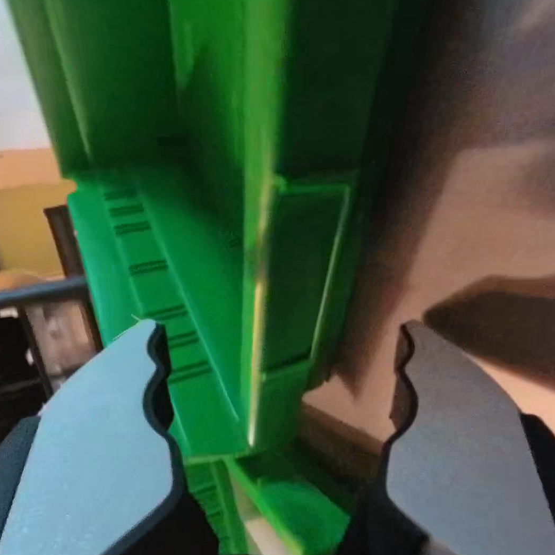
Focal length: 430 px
Which is the closer of the two, point (161, 25) or point (168, 417)?
=> point (168, 417)
Along the viewing direction, how far away is point (529, 87) (centimeters)?
=> 9.8
camera to point (61, 408) longer than camera to point (178, 34)?
=> No
Let me know the depth of point (372, 35). Give it in centimeters.
=> 10.1
Depth of point (375, 165) from the viewer (centimeters)?
=> 13.0
